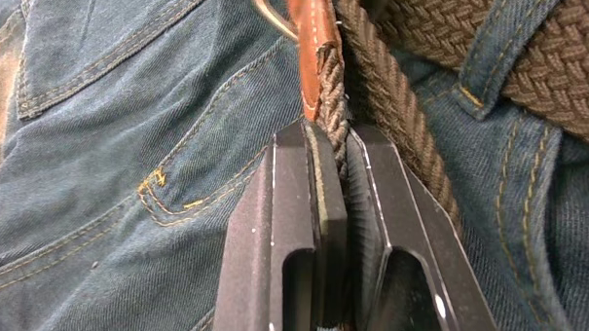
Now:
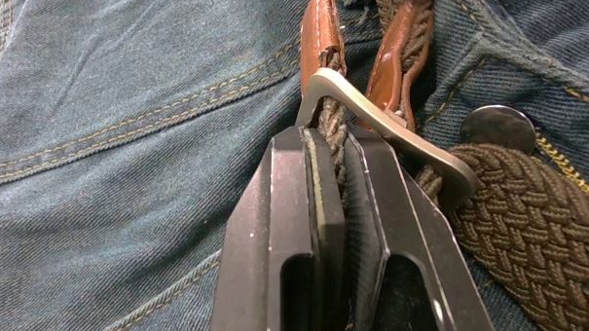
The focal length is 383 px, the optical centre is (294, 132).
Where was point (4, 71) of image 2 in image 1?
[35, 23]
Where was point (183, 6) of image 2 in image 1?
out of view
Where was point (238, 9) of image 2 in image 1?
out of view
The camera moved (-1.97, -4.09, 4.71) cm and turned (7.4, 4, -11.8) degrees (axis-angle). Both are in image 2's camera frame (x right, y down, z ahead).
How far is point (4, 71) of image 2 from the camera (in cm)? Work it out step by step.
Match in image 1: (35, 23)
Lens distortion: small
Without the rotation = (35, 23) rotated by (-7.4, -4, 11.8) degrees = (29, 17)
Shift in y = 17 - 71 = -54 px
Pixels from centre = 17 - 132 = -115 px
Depth = (focal length · move down - pixels from centre · move ahead) / shift = (383 · (-4.09) - (-115) · 4.71) / (-54) = (-1566.47 - (-541.65)) / (-54) = -1024.82 / (-54) = 19.0 cm
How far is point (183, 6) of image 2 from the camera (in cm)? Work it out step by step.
Match in image 1: out of view, so can't triangulate
Estimated depth ≈ 18.1 cm
